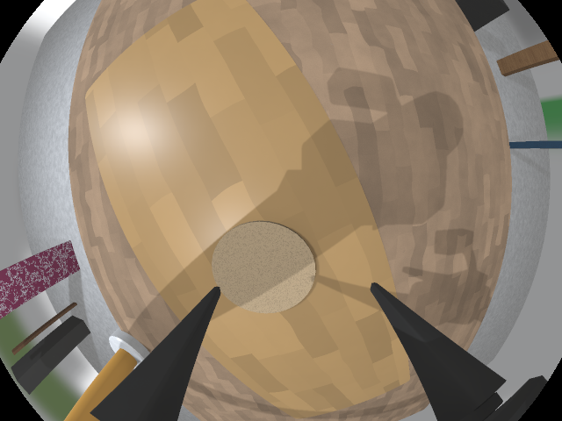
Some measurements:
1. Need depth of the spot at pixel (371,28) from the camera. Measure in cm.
Around 12.8 cm.
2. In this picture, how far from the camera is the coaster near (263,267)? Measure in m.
It's 0.169 m away.
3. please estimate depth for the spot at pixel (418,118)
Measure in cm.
Looks like 14.5 cm.
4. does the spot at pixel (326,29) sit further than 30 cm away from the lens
No
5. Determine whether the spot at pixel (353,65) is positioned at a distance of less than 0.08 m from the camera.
No
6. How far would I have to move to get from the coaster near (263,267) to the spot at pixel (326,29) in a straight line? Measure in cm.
My estimate is 23.8 cm.
